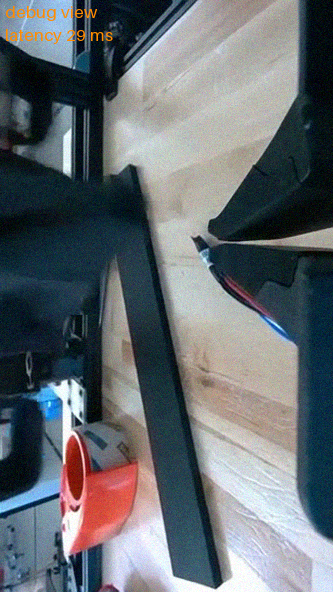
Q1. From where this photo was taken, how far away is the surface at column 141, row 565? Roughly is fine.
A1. It's about 412 mm away.

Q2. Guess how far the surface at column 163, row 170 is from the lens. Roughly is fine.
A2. 339 mm.

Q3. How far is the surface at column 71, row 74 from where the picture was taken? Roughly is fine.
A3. 419 mm from the camera.

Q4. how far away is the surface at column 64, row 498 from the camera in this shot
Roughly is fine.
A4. Somewhere near 442 mm.

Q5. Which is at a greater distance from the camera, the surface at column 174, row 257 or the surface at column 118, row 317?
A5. It's the surface at column 118, row 317.

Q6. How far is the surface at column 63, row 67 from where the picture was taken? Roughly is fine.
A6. Approximately 413 mm.

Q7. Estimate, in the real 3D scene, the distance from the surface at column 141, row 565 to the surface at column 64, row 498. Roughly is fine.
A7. Around 117 mm, point to point.

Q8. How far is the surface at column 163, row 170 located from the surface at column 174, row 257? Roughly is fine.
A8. It's about 88 mm.

